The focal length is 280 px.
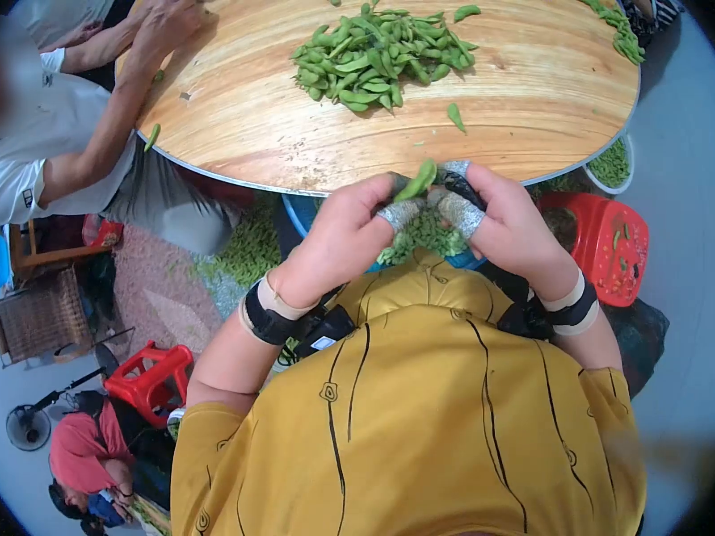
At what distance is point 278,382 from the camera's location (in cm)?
20.0

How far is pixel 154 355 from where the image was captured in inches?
49.90

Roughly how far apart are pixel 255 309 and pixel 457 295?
0.694ft

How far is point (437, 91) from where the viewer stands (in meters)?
0.256

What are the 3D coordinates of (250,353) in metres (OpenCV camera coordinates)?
(-0.101, 0.082, 0.240)

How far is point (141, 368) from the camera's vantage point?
1.214 meters

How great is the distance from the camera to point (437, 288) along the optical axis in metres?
0.300

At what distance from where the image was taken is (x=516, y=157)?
0.855 feet

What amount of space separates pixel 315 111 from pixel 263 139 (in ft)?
0.230

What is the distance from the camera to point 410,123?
26.5cm

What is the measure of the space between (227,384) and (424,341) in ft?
0.653

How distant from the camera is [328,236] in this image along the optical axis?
0.205 m

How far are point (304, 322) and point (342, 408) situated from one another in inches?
3.87

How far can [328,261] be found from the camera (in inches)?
8.07

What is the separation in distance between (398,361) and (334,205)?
5.06 inches

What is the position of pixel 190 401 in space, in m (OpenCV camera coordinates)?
(-0.178, 0.146, 0.231)

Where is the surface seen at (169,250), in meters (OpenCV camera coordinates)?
(-0.960, -0.083, 1.173)
